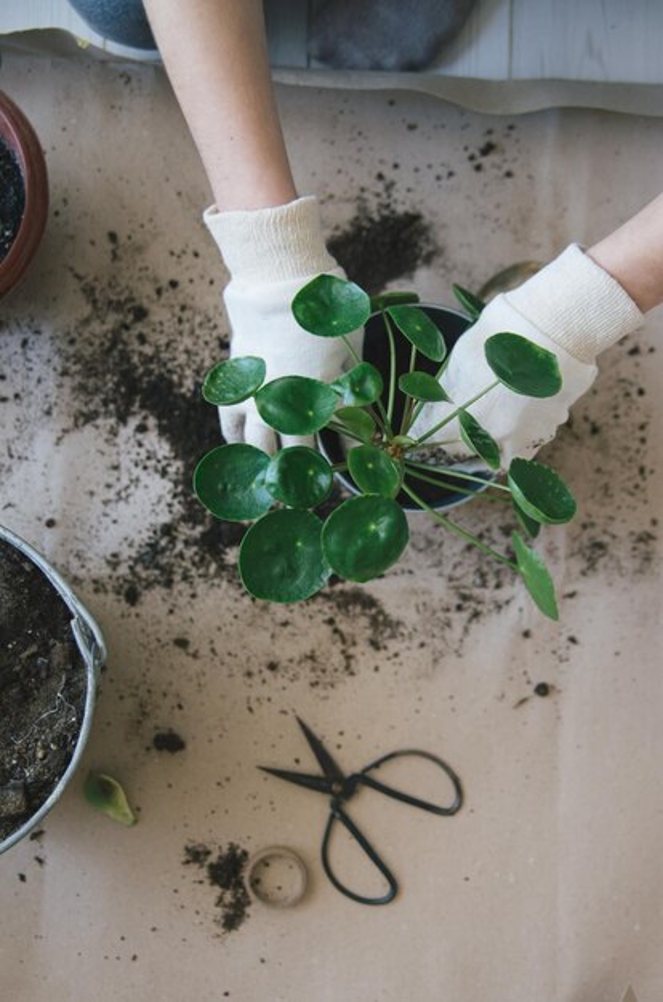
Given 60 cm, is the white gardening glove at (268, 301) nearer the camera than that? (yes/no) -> No
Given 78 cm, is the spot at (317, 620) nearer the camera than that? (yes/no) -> No
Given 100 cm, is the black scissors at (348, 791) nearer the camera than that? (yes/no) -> No
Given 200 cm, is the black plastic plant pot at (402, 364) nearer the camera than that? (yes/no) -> Yes
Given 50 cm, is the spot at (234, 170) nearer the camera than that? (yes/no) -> No
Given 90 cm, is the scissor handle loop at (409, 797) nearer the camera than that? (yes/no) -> No
